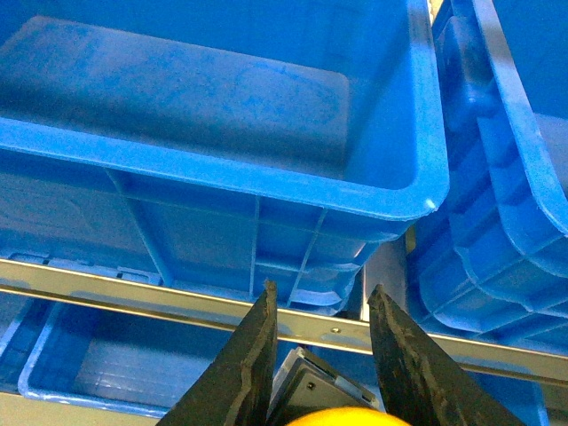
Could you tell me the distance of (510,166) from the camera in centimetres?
18.4

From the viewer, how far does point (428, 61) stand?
20.6 centimetres

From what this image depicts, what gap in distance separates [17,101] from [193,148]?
19.1 cm

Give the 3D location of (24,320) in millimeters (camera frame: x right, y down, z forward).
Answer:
(-438, 164, 592)

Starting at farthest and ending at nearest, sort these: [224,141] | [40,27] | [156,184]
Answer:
[40,27] > [224,141] > [156,184]

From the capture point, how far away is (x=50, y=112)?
1.215ft

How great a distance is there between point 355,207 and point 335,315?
157 millimetres

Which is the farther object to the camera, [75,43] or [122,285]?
[75,43]

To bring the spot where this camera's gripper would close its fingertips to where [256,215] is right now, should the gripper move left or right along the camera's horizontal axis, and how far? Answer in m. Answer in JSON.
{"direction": "left", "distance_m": 0.024}

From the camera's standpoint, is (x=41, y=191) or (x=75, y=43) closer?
(x=41, y=191)

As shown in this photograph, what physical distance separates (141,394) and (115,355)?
9.4 cm

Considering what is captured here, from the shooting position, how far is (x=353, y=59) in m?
0.411

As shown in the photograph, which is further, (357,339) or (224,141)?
(224,141)

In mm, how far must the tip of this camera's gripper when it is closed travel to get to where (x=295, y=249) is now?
90

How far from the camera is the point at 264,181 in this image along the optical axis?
143 millimetres

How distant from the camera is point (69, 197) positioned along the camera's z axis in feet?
0.575

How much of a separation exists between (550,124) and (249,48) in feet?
1.268

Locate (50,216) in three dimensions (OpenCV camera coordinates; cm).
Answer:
(-13.5, -0.3, 20.1)

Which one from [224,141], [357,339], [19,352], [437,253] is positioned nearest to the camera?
[437,253]

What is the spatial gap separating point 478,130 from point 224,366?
0.216m

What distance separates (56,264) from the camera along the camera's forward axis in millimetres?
266

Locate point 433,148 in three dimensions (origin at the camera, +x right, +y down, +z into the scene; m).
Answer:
(0.067, -0.034, 0.166)

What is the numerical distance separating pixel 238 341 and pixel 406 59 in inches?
7.93

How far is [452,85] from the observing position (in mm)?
250

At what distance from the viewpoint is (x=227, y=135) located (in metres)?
0.380

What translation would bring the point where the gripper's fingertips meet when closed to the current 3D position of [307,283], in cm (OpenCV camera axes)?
(0.3, 1.8, 13.8)

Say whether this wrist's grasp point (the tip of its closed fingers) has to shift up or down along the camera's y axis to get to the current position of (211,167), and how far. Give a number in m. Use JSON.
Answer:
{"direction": "up", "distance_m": 0.045}
